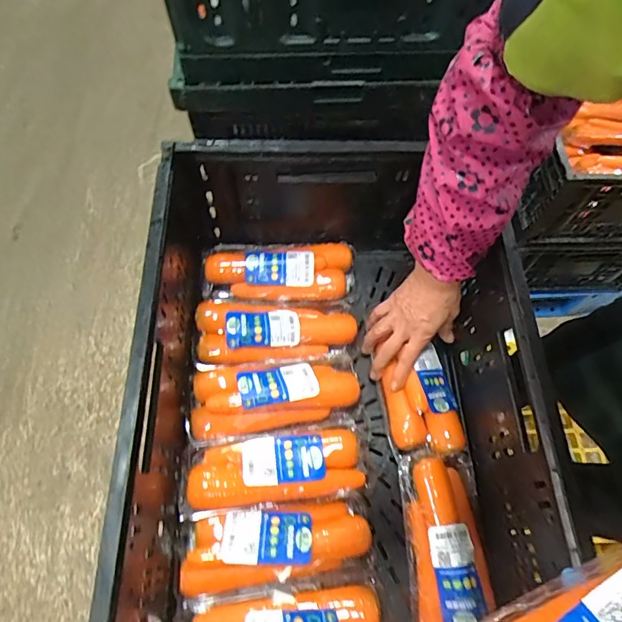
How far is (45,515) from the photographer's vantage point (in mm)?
1148

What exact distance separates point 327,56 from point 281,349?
0.507 meters

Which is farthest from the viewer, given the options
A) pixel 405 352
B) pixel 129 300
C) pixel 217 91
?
pixel 129 300

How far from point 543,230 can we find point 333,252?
1.881 feet

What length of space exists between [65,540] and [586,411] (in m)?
1.194

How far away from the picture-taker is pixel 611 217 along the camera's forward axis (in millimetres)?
973

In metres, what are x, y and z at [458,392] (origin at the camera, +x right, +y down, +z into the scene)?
(0.200, 0.111, 0.609)

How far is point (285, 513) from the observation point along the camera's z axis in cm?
53.6

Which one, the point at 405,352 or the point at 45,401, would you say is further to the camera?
the point at 45,401

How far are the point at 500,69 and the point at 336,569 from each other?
0.541 metres

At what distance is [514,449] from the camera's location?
1.547ft

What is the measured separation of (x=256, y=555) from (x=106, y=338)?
3.483 feet

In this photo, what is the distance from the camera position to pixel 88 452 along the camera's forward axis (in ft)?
4.021

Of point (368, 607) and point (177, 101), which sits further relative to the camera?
point (177, 101)

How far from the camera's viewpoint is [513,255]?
478mm

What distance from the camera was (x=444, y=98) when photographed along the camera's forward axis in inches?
16.16

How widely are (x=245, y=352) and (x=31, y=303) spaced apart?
1.080 m

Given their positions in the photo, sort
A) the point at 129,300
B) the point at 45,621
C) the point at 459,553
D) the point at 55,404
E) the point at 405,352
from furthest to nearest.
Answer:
the point at 129,300 → the point at 55,404 → the point at 45,621 → the point at 405,352 → the point at 459,553

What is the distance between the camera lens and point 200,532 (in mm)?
520

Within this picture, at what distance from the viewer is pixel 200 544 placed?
1.668ft

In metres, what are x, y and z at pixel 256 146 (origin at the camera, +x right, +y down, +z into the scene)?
(-0.064, -0.191, 0.526)

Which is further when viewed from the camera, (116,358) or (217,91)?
(116,358)

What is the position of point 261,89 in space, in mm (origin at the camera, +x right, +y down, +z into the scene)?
(-88, -391, 794)
